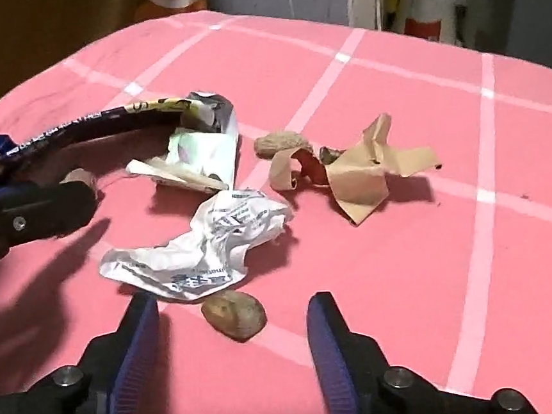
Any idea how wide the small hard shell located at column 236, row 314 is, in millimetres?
19
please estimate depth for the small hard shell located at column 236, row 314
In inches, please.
4.8
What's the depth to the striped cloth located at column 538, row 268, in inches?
4.7
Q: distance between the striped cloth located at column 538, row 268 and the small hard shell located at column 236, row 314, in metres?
0.123
